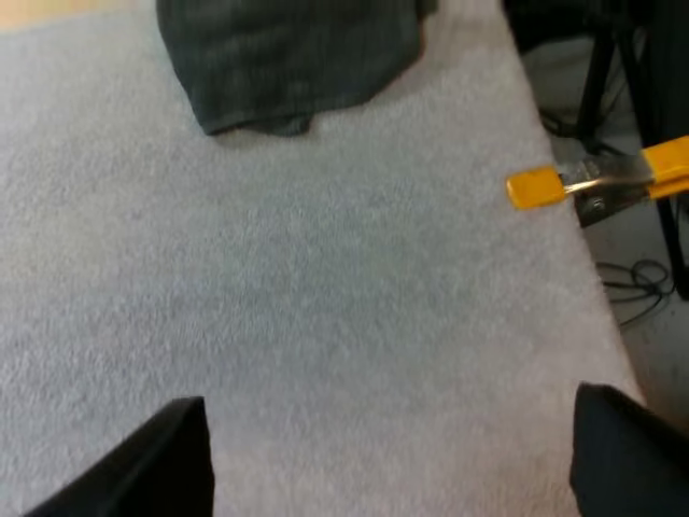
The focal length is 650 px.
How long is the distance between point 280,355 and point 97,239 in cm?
16.6

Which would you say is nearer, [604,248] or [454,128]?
[454,128]

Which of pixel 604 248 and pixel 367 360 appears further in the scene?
pixel 604 248

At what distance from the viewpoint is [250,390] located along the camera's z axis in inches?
15.69

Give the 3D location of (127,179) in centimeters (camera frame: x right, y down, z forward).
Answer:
(-16.6, -6.6, 48.7)

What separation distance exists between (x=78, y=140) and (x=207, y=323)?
200mm

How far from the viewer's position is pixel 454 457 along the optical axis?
366mm

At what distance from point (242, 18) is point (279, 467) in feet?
1.002

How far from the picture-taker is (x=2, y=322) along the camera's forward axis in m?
0.444

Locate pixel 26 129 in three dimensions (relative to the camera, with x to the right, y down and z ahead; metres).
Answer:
(-0.258, -0.110, 0.524)

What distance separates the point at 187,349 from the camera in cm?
41.7

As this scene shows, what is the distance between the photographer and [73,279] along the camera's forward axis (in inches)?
17.82

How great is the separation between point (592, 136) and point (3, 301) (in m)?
1.001

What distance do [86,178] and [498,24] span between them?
0.335m

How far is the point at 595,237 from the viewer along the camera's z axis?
110.4 cm

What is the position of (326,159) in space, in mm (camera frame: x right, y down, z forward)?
(-19, -78, 472)

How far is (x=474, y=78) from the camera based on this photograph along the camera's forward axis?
0.489 metres

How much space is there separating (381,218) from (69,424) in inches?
9.26

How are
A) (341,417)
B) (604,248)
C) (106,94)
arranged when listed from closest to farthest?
1. (341,417)
2. (106,94)
3. (604,248)

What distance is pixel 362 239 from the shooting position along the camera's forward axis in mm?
437

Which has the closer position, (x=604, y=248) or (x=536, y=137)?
(x=536, y=137)

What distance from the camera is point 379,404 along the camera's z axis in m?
0.385

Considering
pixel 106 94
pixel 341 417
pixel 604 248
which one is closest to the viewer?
pixel 341 417
